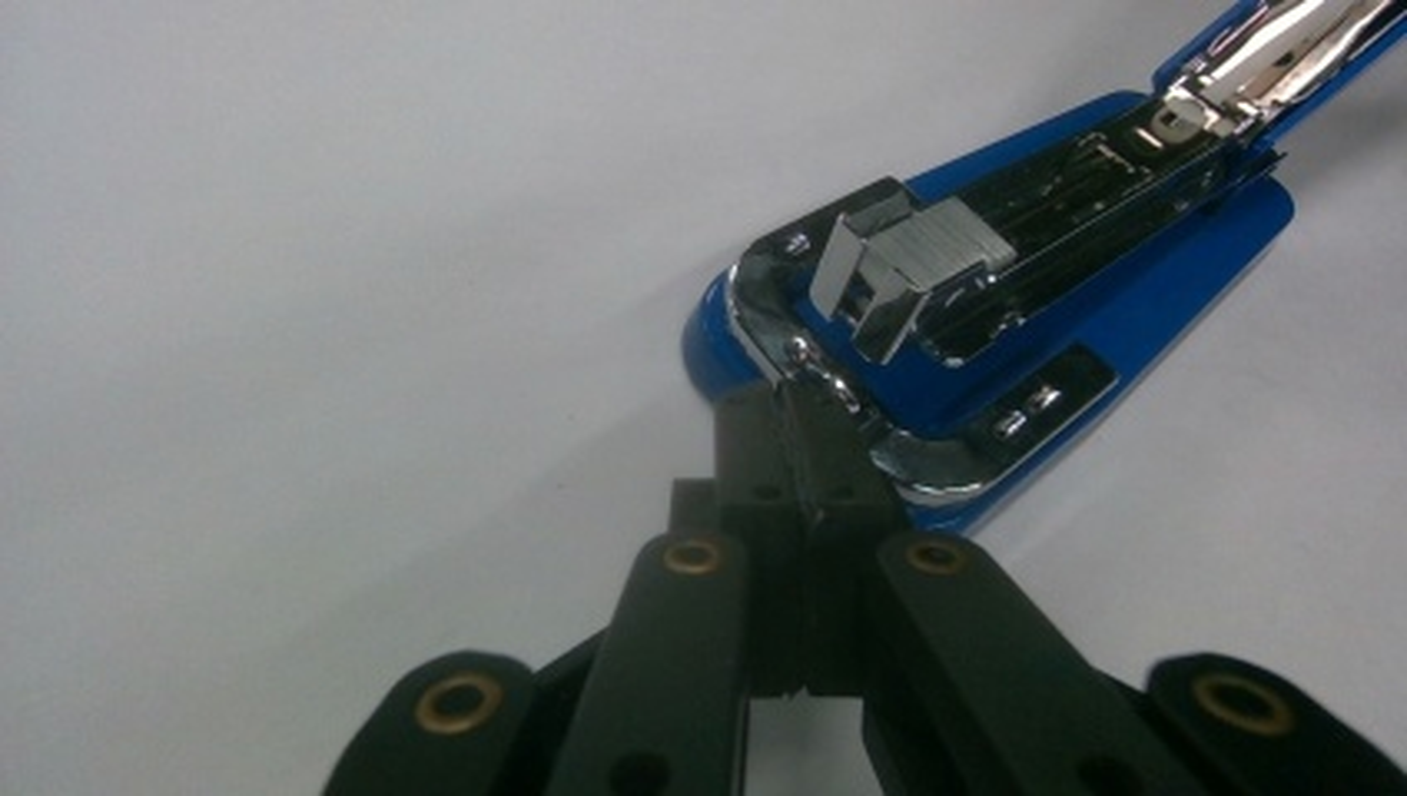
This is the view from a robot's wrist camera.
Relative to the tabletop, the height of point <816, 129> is 0.0cm.
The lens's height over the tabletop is 10.3cm.
